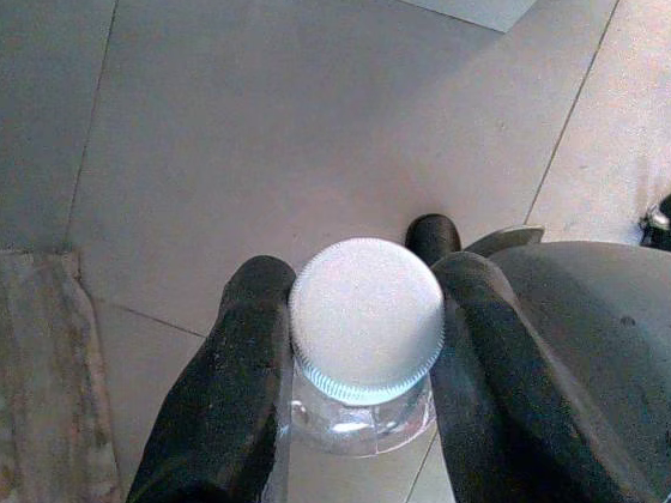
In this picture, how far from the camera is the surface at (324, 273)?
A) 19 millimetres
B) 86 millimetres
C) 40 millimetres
B
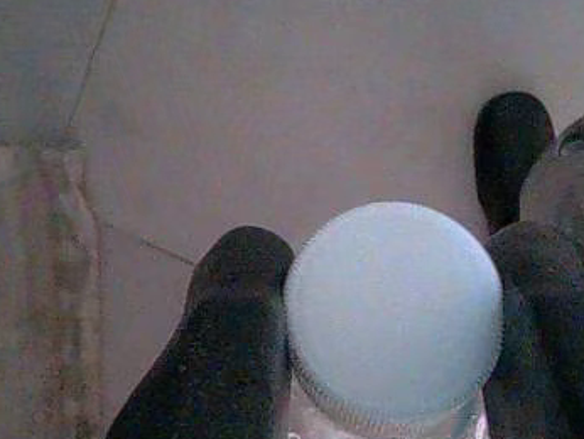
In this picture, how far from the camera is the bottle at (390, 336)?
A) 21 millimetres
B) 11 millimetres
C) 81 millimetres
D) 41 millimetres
C
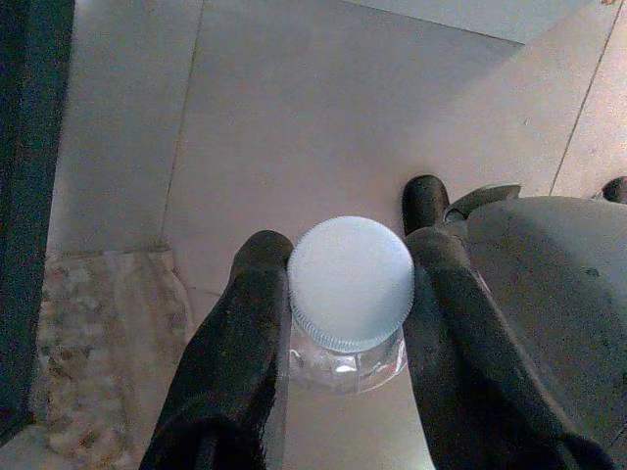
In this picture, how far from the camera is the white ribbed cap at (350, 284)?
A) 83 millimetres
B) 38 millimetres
A
